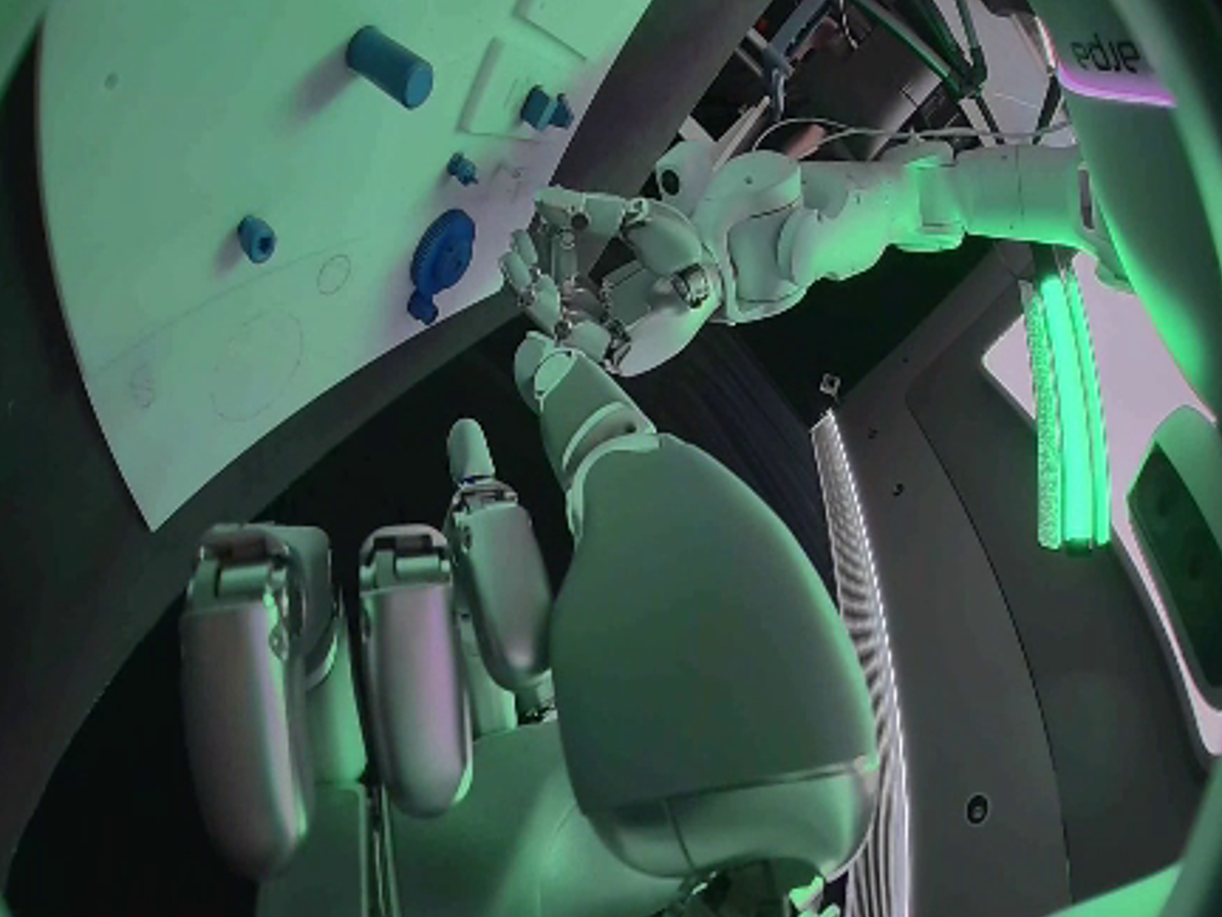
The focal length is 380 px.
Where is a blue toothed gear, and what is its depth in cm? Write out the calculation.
Position in the image: (442, 256)
Endpoints: (413, 314), (464, 213)
Size in the image = √((464 - 413)² + (314 - 213)²) = 113 px
Physical size ≈ 7.5 cm
Distance = focal length × physical size / size in the image = 380 × 7.5 / 113 = 25.2 cm
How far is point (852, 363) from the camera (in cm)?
245.8
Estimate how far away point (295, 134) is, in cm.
10.5
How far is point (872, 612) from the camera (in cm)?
164.5
